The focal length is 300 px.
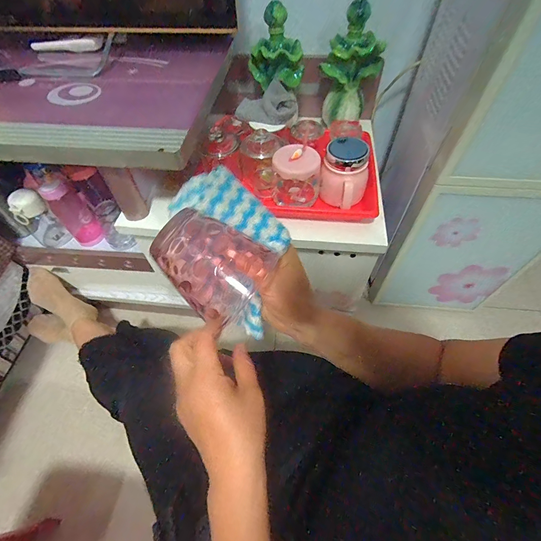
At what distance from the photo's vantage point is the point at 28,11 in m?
0.64

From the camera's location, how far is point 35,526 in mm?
617

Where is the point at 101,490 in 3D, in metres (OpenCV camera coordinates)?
(-0.420, 0.545, 0.738)

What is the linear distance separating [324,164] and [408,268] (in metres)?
0.41

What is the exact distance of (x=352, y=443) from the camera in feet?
1.07

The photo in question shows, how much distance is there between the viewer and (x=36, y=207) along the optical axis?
27.22 inches

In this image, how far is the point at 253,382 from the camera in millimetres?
271

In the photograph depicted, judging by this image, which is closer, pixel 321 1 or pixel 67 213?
pixel 321 1

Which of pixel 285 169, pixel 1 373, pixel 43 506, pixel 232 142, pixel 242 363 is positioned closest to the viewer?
pixel 242 363

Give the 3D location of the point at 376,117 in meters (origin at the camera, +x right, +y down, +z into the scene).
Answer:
(0.317, -0.460, 0.893)

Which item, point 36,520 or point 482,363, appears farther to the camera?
point 36,520

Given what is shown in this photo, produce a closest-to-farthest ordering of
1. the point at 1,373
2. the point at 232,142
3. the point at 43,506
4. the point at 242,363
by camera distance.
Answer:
1. the point at 242,363
2. the point at 232,142
3. the point at 43,506
4. the point at 1,373

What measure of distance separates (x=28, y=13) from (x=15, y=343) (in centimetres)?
78.1

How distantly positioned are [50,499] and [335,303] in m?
0.82

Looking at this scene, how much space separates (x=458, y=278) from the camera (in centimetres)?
78.6

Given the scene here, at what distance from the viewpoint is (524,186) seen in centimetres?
53.5

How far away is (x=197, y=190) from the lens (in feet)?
0.87

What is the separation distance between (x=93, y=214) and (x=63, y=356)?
44.0 cm

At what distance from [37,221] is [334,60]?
0.81m

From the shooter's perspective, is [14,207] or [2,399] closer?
[14,207]

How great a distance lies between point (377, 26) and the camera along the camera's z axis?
68.3 cm

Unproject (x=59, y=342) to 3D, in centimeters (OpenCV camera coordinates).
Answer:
(-61.2, 20.7, 85.7)

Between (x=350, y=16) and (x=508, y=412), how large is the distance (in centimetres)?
71.4
